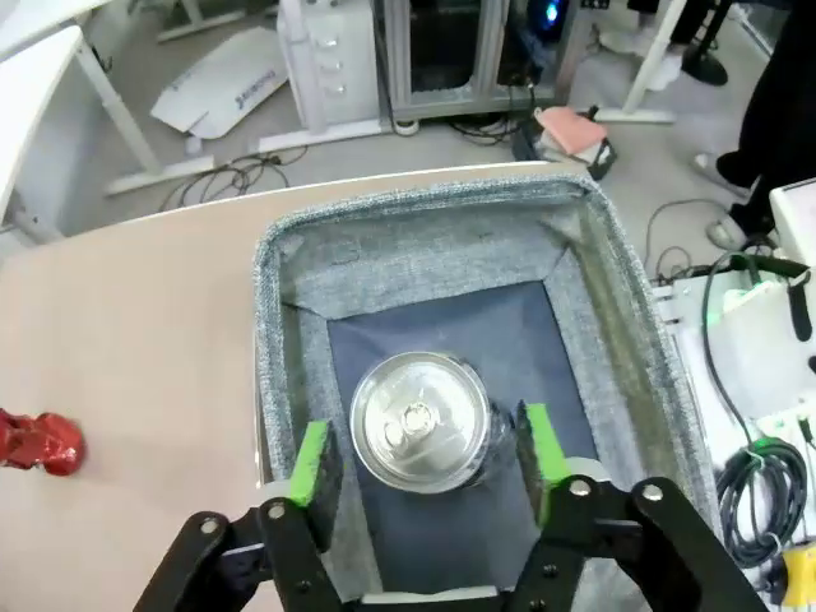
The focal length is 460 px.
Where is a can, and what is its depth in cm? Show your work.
Location: (421, 408)
Edge pixels: (421, 352), (421, 492)
Apparent span = 492 - 352 = 140 px
Real span: about 5.4 cm
Distance from the camera = focal length * real span / apparent span = 460 * 5.4 / 140 = 17.7 cm
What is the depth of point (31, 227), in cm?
55.8
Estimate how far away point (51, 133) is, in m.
1.330
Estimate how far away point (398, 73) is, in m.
1.249
